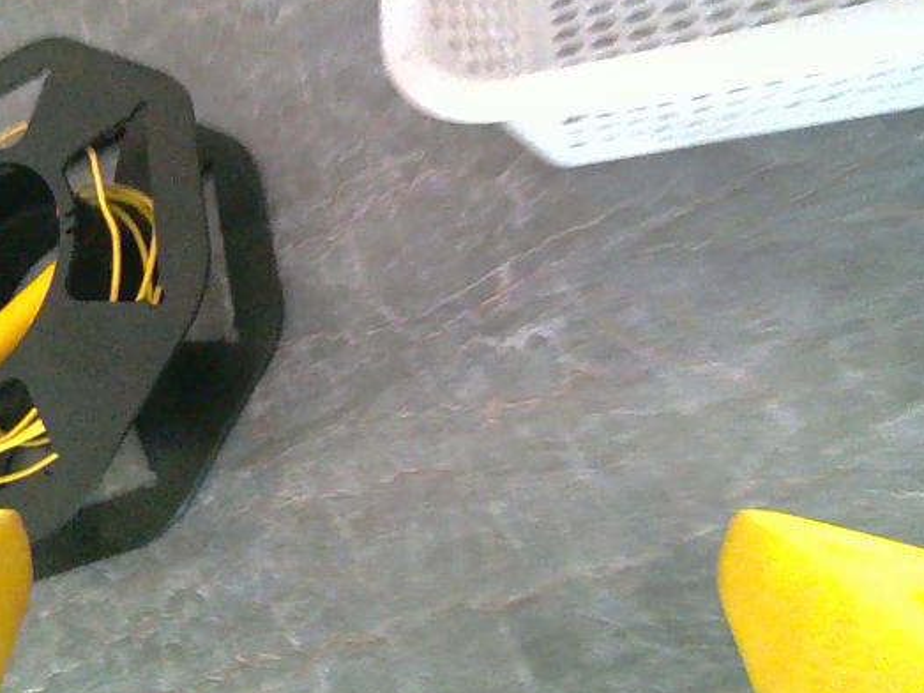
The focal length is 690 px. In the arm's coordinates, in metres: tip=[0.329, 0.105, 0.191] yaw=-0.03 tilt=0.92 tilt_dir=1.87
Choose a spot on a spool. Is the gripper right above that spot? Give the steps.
Spool: pixel (136, 361)
Spot straight below the gripper: (572, 559)
Error right in the picture ≈ -0.146 m
Error up in the picture ≈ 0.072 m
Picture right, in the arm's axes = (cos(yaw), sin(yaw)) = (cos(-0.03), sin(-0.03)) = (1.000, -0.030)
Picture up, in the arm's axes = (-sin(yaw), cos(yaw)) = (0.030, 1.000)
Move = error right * picture right + error up * picture up = -0.146 * (1.000, -0.030) + 0.072 * (0.030, 1.000) = (-0.144, 0.076) m
Goal = tip + move = (0.329, 0.105) + (-0.144, 0.076) = (0.185, 0.181) m
Distance to move = sqrt((-0.144)^2 + 0.076^2) = 0.163 m
Lined up (within 0.02 m)? 0.163 >= 0.02, so no
